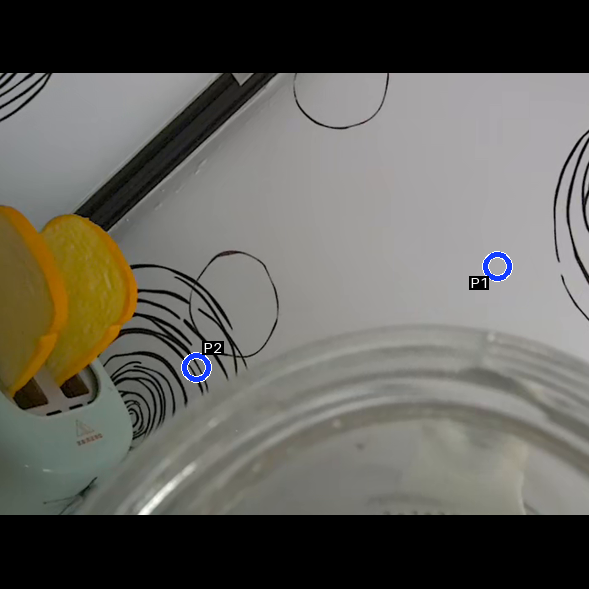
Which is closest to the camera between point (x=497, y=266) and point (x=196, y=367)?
point (x=497, y=266)
